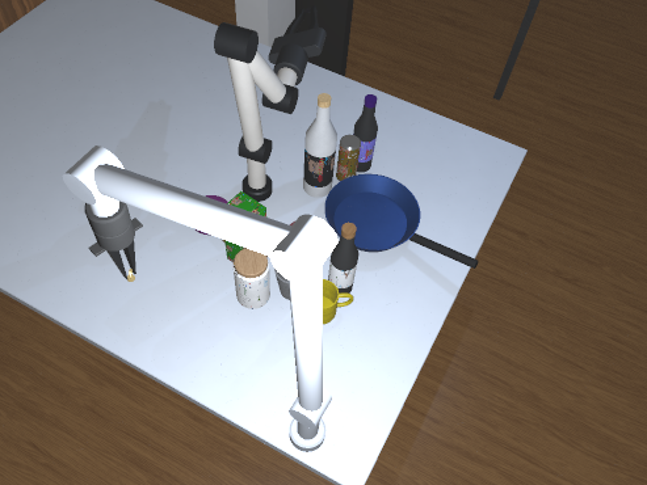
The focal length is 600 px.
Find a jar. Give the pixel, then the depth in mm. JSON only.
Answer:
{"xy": [251, 278], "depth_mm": 1262}

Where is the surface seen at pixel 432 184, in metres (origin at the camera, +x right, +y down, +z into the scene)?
(0.292, -0.156, 1.620)

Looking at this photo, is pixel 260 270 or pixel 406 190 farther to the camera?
pixel 406 190

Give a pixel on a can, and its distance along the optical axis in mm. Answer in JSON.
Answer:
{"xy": [348, 156], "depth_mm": 1514}

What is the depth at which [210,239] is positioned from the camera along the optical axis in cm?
147.4

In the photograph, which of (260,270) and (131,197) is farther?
(260,270)

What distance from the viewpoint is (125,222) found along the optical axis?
90.1cm

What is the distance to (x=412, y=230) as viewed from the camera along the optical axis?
1486 mm

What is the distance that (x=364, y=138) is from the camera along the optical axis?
60.01 inches

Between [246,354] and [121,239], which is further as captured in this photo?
[246,354]

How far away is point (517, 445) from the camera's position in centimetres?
193.2

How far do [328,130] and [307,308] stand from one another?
2.403ft

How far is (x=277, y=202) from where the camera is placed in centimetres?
155.2

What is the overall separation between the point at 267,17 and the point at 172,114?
3.270ft

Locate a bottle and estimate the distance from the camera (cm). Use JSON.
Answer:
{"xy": [344, 260], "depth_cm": 128.0}

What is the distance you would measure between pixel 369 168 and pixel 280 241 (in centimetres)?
98.9

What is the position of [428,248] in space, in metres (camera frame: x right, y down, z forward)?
(0.253, 0.015, 1.449)

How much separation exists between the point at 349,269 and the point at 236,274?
0.800 ft

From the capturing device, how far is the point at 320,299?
0.761 meters

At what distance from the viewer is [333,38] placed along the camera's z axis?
271.8cm
